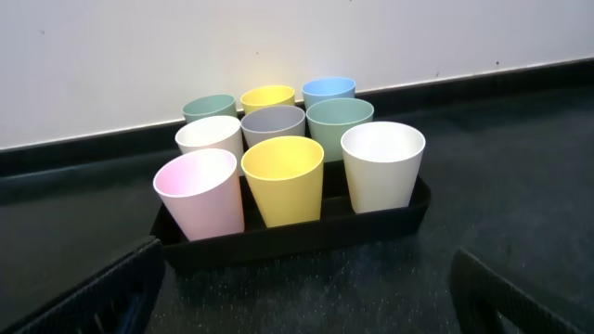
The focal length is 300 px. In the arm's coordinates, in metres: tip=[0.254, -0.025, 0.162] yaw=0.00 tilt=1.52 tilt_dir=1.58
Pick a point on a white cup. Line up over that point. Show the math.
White cup: pixel (382, 144)
Going straight down, the gripper lands: below the image
Gap right in the image ≈ 0.071 m
Gap up in the image ≈ 0.211 m
Image right, in the arm's axes = (cos(yaw), sin(yaw)) = (cos(0.00), sin(0.00)) = (1.000, 0.000)
Image up, in the arm's axes = (-sin(yaw), cos(yaw)) = (0.000, 1.000)
Move = gap right × image right + gap up × image up = 0.071 × (1.000, 0.000) + 0.211 × (0.000, 1.000) = (0.071, 0.211) m
New position = tip + move = (0.254, -0.025) + (0.071, 0.211) = (0.325, 0.186) m
Length of the move = √(0.071² + 0.211²) = 0.223 m
Lined up before moving (within 0.02 m)? 0.223 ≥ 0.02, so no
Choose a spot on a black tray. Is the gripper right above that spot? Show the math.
Black tray: pixel (343, 228)
Going straight down, the gripper lands: below the image
Gap right in the image ≈ 0.026 m
Gap up in the image ≈ 0.147 m
Image right, in the arm's axes = (cos(yaw), sin(yaw)) = (cos(0.00), sin(0.00)) = (1.000, 0.000)
Image up, in the arm's axes = (-sin(yaw), cos(yaw)) = (0.000, 1.000)
Move = gap right × image right + gap up × image up = 0.026 × (1.000, 0.000) + 0.147 × (0.000, 1.000) = (0.026, 0.147) m
New position = tip + move = (0.254, -0.025) + (0.026, 0.147) = (0.280, 0.122) m
Length of the move = √(0.026² + 0.147²) = 0.149 m
Lined up (within 0.02 m)? 0.149 ≥ 0.02, so no
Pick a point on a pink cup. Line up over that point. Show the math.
Pink cup: pixel (197, 180)
Going straight down, the gripper lands: below the image
Gap right in the image ≈ -0.115 m
Gap up in the image ≈ 0.182 m
Image right, in the arm's axes = (cos(yaw), sin(yaw)) = (cos(0.00), sin(0.00)) = (1.000, 0.000)
Image up, in the arm's axes = (-sin(yaw), cos(yaw)) = (0.000, 1.000)
Move = gap right × image right + gap up × image up = -0.115 × (1.000, 0.000) + 0.182 × (0.000, 1.000) = (-0.115, 0.182) m
New position = tip + move = (0.254, -0.025) + (-0.115, 0.182) = (0.139, 0.157) m
Length of the move = √((-0.115)² + 0.182²) = 0.215 m
Lined up before moving (within 0.02 m)? 0.215 ≥ 0.02, so no
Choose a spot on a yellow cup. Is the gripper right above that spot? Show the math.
Yellow cup: pixel (283, 160)
Going straight down, the gripper lands: below the image
Gap right in the image ≈ -0.028 m
Gap up in the image ≈ 0.199 m
Image right, in the arm's axes = (cos(yaw), sin(yaw)) = (cos(0.00), sin(0.00)) = (1.000, 0.000)
Image up, in the arm's axes = (-sin(yaw), cos(yaw)) = (0.000, 1.000)
Move = gap right × image right + gap up × image up = -0.028 × (1.000, 0.000) + 0.199 × (0.000, 1.000) = (-0.028, 0.199) m
New position = tip + move = (0.254, -0.025) + (-0.028, 0.199) = (0.226, 0.174) m
Length of the move = √((-0.028)² + 0.199²) = 0.201 m
Lined up (within 0.02 m)? 0.201 ≥ 0.02, so no
